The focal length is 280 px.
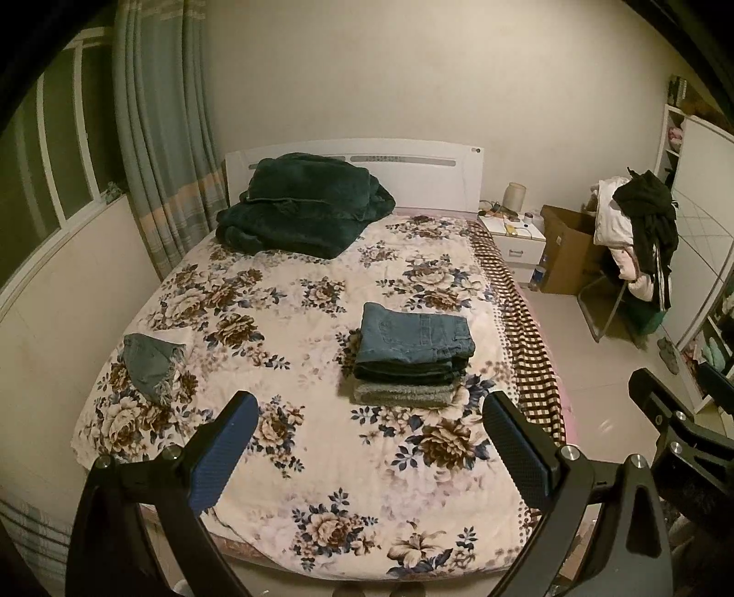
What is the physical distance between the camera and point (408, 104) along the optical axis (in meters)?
1.441

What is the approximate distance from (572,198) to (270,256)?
7.410 feet

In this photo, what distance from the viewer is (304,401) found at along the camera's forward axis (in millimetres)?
755

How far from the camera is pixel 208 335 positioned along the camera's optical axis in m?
0.922

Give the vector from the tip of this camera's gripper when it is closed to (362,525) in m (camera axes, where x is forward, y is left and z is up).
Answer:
(0.395, 0.015, -0.476)

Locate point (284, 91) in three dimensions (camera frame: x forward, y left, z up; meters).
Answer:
(1.394, 0.564, 1.467)

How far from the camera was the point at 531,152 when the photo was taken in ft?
4.988

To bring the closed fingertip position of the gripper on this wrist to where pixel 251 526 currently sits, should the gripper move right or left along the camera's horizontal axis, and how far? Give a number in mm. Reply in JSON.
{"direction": "left", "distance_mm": 286}

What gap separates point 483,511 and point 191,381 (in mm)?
935

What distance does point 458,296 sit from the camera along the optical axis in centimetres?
109.0

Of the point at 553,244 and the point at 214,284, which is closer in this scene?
the point at 214,284

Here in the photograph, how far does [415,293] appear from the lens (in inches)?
43.58

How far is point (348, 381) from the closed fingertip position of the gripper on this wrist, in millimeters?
697

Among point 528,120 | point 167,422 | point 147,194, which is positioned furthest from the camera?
point 528,120

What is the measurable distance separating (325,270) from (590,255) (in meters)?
1.859

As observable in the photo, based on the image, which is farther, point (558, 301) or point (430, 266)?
point (558, 301)

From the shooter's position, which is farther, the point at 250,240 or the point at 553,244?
the point at 553,244

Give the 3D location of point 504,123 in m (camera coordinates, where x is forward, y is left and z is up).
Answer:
(1.426, -0.926, 1.267)

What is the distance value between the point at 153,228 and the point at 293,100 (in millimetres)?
1206

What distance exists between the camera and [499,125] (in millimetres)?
1440

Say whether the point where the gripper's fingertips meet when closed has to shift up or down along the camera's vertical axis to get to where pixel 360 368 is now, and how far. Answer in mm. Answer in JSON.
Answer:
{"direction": "down", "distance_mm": 110}

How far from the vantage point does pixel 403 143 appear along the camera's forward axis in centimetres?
159.1

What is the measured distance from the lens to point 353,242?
55.46 inches

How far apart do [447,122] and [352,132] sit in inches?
25.31

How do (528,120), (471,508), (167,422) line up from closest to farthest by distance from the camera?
(471,508) → (167,422) → (528,120)

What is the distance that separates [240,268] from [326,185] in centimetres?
65.7

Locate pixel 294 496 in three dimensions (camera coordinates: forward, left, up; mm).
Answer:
(566, 182, -458)
